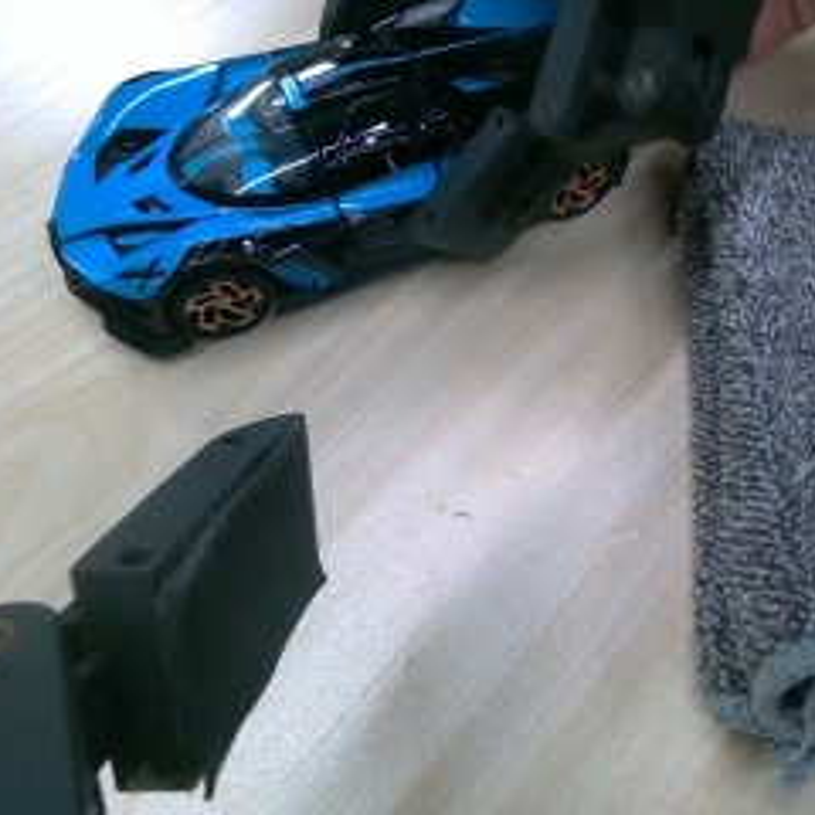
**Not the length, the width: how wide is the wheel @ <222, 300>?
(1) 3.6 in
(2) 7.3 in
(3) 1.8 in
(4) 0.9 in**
4

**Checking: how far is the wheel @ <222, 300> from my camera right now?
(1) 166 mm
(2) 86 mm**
1

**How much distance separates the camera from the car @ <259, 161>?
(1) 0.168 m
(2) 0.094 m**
1

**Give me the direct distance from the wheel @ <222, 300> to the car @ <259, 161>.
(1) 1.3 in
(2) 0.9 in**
1

